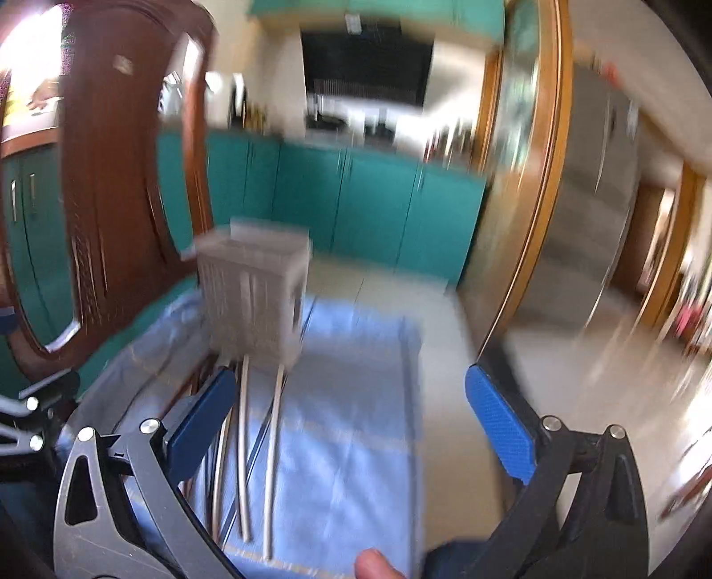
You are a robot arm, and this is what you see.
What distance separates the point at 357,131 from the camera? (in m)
1.83 m

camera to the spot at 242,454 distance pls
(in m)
0.24 m

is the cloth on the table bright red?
no, the cloth is blue.

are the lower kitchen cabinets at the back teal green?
yes, they're teal green

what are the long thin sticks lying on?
a blue cloth

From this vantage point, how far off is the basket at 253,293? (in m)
0.32 m

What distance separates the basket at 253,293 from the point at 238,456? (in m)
0.19 m

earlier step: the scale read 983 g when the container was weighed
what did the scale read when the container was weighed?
983 g

